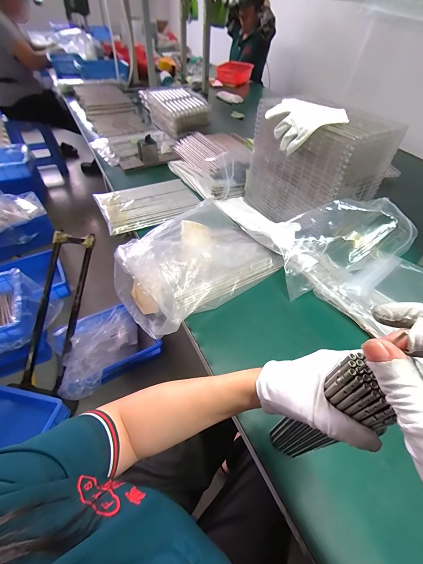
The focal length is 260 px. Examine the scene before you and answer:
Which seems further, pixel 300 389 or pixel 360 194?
pixel 360 194

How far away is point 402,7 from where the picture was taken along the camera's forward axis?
41.8cm

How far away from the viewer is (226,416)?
0.305 m

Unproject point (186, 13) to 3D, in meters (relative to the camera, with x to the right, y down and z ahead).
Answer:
(-0.129, -1.417, 1.362)

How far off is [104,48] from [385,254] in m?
1.977

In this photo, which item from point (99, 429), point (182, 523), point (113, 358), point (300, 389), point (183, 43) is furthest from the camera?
point (183, 43)

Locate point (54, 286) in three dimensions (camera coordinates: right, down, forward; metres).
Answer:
(-0.769, 0.021, 1.267)

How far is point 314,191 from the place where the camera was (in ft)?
1.869

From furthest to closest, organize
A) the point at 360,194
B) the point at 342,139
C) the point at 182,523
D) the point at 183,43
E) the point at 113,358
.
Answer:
the point at 183,43, the point at 113,358, the point at 360,194, the point at 342,139, the point at 182,523

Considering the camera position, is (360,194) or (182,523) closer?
(182,523)

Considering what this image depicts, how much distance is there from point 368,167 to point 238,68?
1.511 m

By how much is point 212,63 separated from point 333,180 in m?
1.858

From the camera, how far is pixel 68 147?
6.887 feet

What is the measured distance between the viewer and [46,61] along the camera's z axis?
1397 millimetres

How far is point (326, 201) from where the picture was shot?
55.1 cm

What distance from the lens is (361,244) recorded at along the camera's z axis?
540mm

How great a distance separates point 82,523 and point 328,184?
0.617 metres

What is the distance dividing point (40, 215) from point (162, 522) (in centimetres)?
156.1

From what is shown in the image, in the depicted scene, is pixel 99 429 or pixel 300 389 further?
pixel 99 429

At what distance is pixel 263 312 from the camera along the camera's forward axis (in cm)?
54.9

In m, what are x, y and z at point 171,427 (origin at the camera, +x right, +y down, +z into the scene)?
(-0.047, 0.173, 0.307)

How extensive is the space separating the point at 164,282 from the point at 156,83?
54.99 inches

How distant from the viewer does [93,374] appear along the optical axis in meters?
1.027
